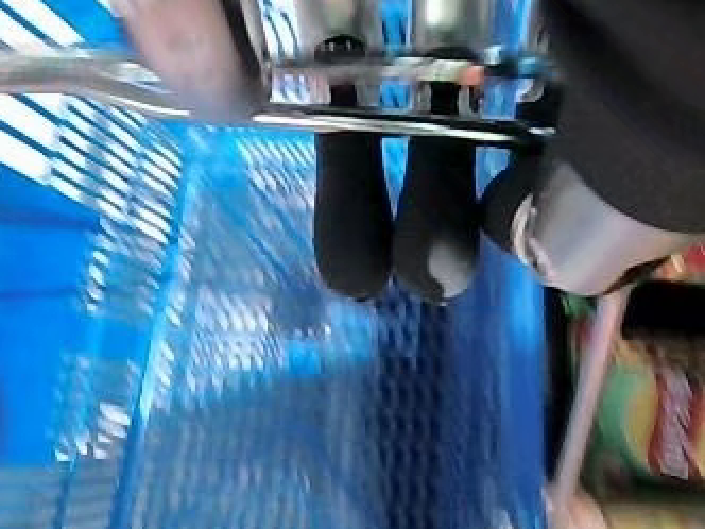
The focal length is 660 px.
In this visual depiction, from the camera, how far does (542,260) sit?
10.6 cm

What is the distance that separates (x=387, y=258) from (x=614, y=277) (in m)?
0.043

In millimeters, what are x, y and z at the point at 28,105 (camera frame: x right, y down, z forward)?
(-170, -84, 346)

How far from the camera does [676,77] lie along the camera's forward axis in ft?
0.201

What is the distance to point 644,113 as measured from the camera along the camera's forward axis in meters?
0.067

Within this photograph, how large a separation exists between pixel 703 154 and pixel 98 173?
0.398 meters

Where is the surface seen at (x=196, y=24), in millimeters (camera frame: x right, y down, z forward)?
(-22, -35, 94)

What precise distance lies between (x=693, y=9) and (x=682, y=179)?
0.022 meters

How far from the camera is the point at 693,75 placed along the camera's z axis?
6.0 centimetres

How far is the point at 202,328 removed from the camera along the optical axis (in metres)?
0.475

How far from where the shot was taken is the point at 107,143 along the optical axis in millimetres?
415

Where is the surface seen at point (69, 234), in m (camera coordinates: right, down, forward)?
(-0.169, -0.018, 0.395)

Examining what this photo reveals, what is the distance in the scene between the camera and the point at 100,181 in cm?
41.5

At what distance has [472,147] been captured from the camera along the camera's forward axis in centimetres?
12.5

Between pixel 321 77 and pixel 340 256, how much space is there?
34mm

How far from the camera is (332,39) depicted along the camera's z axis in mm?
125

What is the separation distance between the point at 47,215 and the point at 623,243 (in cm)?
34.7
